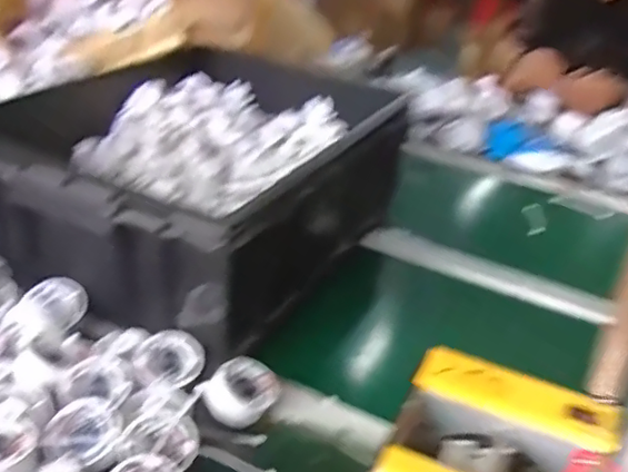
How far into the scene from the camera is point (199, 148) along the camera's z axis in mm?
834

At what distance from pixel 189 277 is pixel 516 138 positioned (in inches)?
33.63

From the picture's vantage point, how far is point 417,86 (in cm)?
127.5

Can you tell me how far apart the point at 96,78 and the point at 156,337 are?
0.436m

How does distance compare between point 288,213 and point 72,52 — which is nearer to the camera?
point 288,213

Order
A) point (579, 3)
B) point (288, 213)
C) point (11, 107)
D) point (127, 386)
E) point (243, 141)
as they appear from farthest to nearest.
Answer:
point (579, 3)
point (243, 141)
point (11, 107)
point (288, 213)
point (127, 386)

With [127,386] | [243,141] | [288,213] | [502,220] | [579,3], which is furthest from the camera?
[579,3]

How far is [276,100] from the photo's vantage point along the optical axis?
970 millimetres

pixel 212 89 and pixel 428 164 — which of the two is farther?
pixel 428 164

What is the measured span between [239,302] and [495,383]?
0.884ft

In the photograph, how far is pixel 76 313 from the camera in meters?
0.636

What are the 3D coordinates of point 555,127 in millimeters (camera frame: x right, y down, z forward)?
(456, -202, 1261)

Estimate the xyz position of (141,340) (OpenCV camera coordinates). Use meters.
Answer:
(-0.161, 0.098, 0.606)

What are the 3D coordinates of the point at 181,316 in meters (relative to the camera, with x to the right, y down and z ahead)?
(-0.122, 0.075, 0.602)

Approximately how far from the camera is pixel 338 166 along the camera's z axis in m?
0.706

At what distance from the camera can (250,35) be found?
106.2 centimetres

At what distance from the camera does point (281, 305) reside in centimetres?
70.9

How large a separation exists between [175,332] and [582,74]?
4.052ft

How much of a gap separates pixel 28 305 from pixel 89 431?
0.161 meters

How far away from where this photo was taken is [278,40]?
128.2 cm

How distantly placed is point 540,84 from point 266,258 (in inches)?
40.75

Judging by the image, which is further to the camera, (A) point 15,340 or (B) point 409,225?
(B) point 409,225

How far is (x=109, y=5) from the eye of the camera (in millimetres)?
1055
